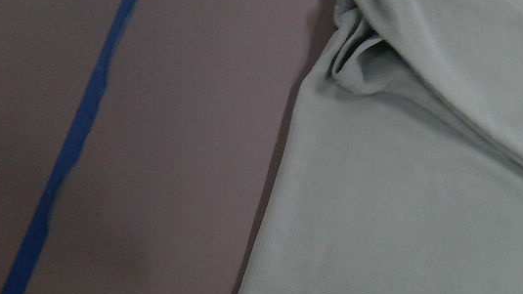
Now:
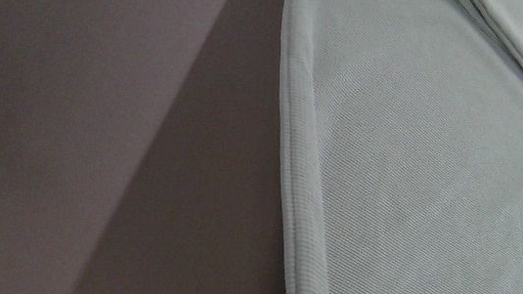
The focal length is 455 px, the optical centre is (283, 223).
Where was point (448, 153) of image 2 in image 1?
[475, 287]
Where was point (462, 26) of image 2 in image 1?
[470, 157]
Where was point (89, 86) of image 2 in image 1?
out of view
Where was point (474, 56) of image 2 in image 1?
[486, 181]
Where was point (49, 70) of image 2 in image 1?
out of view
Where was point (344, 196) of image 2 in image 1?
out of view
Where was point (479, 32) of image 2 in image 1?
[487, 156]
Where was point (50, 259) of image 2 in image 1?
out of view
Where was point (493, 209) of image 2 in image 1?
out of view
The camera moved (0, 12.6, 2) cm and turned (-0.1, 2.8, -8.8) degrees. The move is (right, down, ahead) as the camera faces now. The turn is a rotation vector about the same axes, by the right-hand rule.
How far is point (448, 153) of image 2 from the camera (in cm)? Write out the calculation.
Match in image 1: (475, 287)
Lens distortion: small
Corrected for the turn = (475, 287) rotated by (0.1, -2.8, 8.8) degrees = (438, 311)
Shift in y = 311 - 153 = 158 px
Pixels from centre = 311 - 223 = 88 px
Depth = (focal length · move down - pixels from centre · move ahead) / shift = (455 · 12.6 - 88 · 2) / 158 = (5733 - 176) / 158 = 5557 / 158 = 35.2 cm
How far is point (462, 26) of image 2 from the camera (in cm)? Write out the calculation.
Match in image 1: (470, 157)
Lens distortion: small
Corrected for the turn = (470, 157) rotated by (0.1, -2.8, 8.8) degrees = (452, 185)
Shift in y = 185 - 26 = 159 px
Pixels from centre = 185 - 223 = -38 px
Depth = (focal length · move down - pixels from centre · move ahead) / shift = (455 · 12.6 - (-38) · 2) / 159 = (5733 - (-76)) / 159 = 5809 / 159 = 36.5 cm
